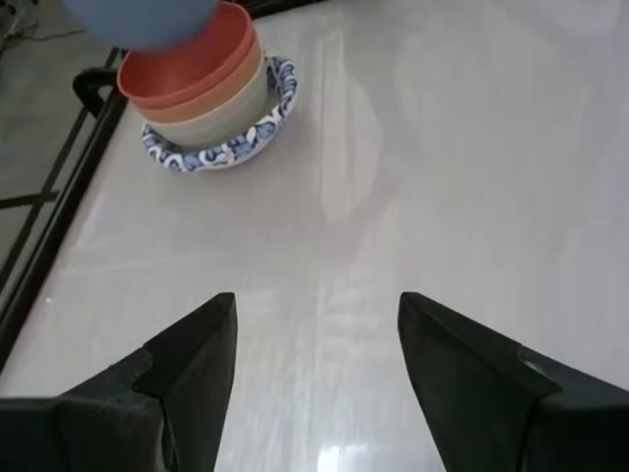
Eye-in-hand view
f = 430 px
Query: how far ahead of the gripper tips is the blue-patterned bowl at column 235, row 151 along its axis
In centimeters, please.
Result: 37.1 centimeters
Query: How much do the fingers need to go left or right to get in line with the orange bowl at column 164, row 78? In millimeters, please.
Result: 140 millimeters to the left
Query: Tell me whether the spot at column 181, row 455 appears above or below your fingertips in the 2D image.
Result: Below
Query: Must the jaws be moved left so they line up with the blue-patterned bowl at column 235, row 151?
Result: Yes
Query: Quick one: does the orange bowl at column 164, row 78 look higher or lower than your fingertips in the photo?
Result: Higher
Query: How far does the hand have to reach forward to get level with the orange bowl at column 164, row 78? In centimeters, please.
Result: 41.3 centimeters
